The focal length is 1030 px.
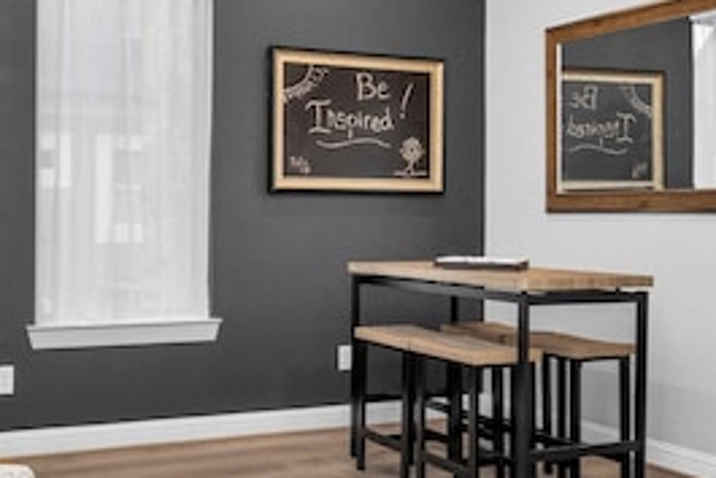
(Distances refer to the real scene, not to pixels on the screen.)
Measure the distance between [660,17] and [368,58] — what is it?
1365 millimetres

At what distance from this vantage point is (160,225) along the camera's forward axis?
4.62m

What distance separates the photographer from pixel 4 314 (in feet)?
13.9

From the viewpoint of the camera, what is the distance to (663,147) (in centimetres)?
448

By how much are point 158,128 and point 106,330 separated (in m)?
0.95

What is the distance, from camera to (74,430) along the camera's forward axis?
4395 mm

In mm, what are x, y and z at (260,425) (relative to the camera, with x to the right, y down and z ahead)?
(-471, 892, 4870)

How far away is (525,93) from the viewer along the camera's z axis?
5220 mm

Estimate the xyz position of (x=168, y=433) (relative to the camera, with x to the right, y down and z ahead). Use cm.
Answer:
(-87, 89, 463)

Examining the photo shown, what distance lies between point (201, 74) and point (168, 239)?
78 cm

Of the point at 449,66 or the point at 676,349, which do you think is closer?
the point at 676,349

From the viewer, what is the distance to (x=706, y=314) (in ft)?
14.2

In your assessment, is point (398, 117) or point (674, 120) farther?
point (398, 117)

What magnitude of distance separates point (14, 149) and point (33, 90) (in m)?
0.27

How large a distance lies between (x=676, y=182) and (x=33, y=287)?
108 inches

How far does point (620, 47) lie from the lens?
4.68m

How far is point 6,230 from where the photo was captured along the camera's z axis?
423cm

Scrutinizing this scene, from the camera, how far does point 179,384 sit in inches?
184

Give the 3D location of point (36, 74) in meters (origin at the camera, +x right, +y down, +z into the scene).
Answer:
(-1.38, -0.71, 4.29)

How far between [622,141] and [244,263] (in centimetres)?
177
